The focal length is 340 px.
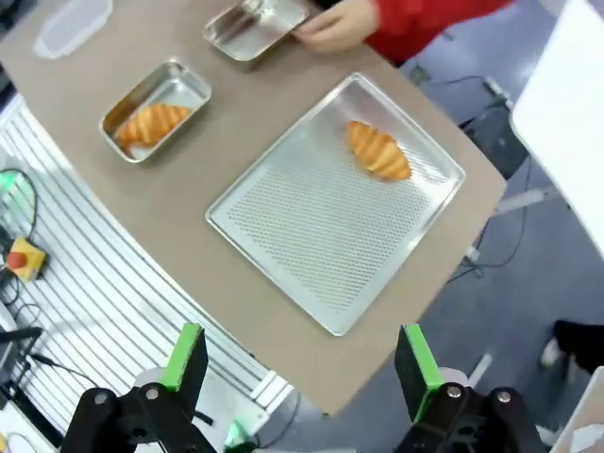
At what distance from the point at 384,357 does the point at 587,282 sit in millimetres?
2121

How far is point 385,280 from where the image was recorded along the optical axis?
1.903ft

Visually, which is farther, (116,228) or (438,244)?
(116,228)

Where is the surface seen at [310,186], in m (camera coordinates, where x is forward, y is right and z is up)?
(0.591, 0.012, 0.082)

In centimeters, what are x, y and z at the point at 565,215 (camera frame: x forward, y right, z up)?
(174.8, 169.7, 11.5)

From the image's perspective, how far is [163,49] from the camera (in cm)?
58.4

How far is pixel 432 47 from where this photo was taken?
1.75 metres

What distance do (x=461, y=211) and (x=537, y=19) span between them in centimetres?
285.0

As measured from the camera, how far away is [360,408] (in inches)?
56.25

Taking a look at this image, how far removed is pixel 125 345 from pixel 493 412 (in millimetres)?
730

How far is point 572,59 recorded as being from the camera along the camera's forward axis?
78.7cm

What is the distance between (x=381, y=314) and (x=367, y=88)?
43.4 centimetres

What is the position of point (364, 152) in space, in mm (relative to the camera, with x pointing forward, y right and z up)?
(579, 107, 141)

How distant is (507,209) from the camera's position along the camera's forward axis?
3.543 ft

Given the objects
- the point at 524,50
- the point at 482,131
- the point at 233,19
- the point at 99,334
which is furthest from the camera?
the point at 524,50

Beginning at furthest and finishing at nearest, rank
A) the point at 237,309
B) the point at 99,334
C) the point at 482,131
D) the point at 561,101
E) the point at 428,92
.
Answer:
the point at 428,92 → the point at 482,131 → the point at 561,101 → the point at 99,334 → the point at 237,309

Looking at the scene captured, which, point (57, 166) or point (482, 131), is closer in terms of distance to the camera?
point (57, 166)

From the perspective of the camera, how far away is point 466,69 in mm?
1767

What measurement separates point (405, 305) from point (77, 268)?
0.69 meters

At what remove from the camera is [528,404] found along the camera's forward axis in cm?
154.2

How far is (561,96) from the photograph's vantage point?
0.74 m

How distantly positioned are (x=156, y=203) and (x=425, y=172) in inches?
19.63

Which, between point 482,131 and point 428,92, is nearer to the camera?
point 482,131
